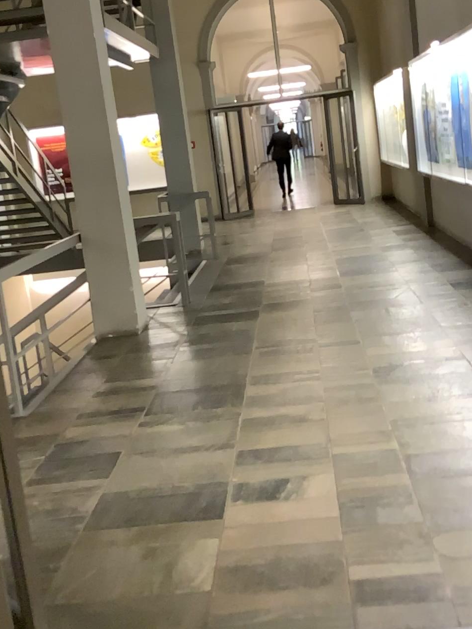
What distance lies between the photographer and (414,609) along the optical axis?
95.8 inches

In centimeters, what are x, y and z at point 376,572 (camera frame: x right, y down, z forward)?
(46, 84, 266)

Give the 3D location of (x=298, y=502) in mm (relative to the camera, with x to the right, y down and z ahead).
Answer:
(253, 750, 3232)

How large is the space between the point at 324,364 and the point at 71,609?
2638 mm

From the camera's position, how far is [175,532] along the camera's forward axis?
3.13m

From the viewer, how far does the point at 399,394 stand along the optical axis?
14.2 feet

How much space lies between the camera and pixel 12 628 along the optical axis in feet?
7.74

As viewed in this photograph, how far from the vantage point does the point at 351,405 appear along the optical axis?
426 cm

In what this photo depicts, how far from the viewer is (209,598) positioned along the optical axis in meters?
2.65

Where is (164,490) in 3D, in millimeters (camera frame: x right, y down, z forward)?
(-309, 765, 3509)

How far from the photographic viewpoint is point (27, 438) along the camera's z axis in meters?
4.40

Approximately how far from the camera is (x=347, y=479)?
338cm

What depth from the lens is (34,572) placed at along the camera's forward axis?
2.91m
